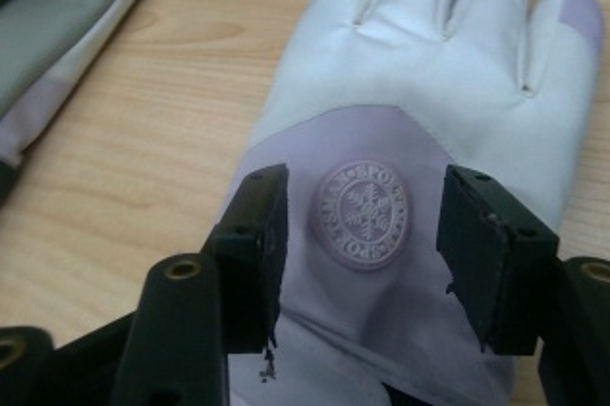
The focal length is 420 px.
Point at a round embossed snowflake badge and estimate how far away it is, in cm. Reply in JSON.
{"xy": [363, 213], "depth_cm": 9.9}
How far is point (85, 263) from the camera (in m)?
0.17
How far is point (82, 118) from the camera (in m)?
0.20
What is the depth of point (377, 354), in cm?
9.1
